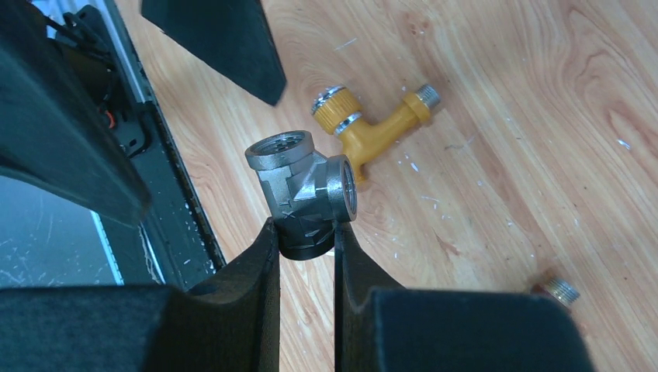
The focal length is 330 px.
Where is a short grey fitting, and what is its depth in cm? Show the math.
Position in the image: (307, 180)
Endpoints: (268, 205), (352, 175)
Size in pixels = √((352 − 268)² + (205 − 175)²) = 89 px
Physical size ≈ 3.4 cm
Distance = focal length × physical size ÷ size in pixels = 330 × 3.4 ÷ 89 = 12.6 cm
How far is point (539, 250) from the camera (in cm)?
26.0
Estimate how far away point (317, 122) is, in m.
0.293
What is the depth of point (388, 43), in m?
0.301
